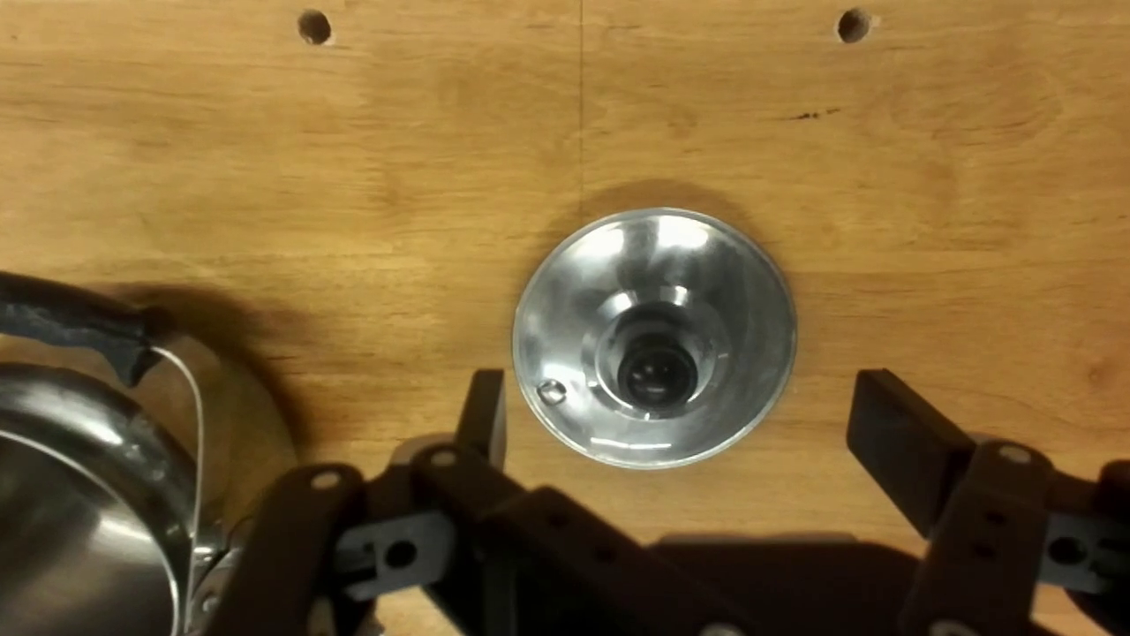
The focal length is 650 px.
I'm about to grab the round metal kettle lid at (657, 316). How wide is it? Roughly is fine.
0.10 metres

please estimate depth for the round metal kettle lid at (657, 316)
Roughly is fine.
0.21 metres

